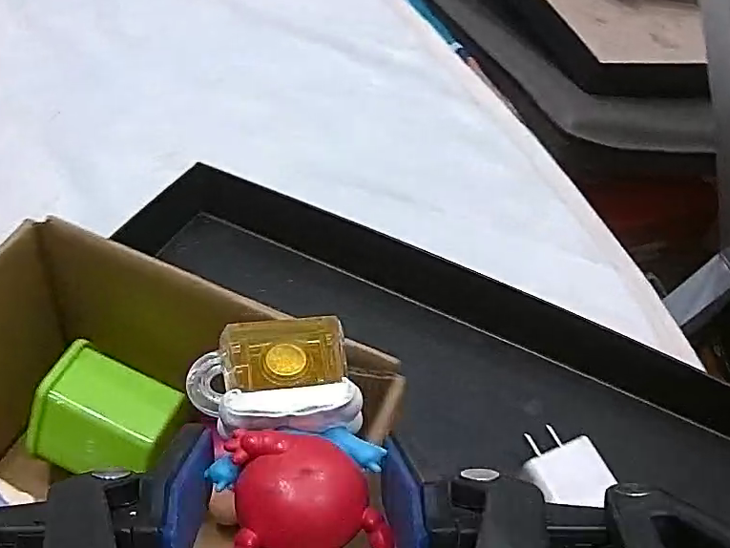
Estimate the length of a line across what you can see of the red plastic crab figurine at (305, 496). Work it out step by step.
Real span ≈ 2.3 cm
Edge pixels: (236, 507), (367, 488)
Span in pixels = √((367 - 236)² + (507 - 488)²) = 132 px
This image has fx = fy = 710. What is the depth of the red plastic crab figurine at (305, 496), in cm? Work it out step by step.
Depth = focal length × real span / span in pixels = 710 × 2.3 / 132 = 12.4 cm
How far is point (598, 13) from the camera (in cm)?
66.0
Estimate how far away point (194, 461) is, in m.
0.12
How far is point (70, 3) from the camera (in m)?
0.59
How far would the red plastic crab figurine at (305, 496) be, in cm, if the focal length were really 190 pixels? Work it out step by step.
Depth = focal length × real span / span in pixels = 190 × 2.3 / 132 = 3.3 cm
